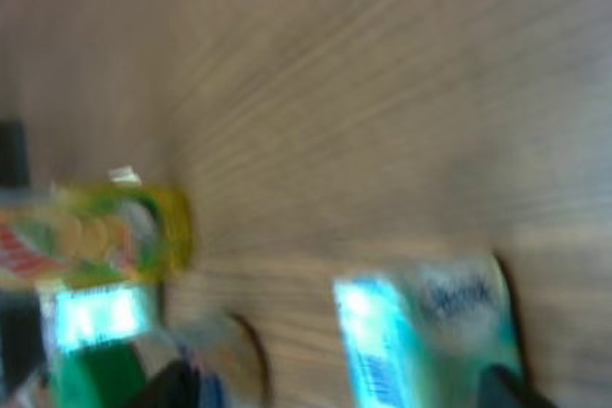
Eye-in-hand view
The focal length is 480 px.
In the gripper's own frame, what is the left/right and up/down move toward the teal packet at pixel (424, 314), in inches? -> Right by 0.7 inches, up by 0.0 inches.
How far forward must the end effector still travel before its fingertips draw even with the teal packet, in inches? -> 0.9 inches.
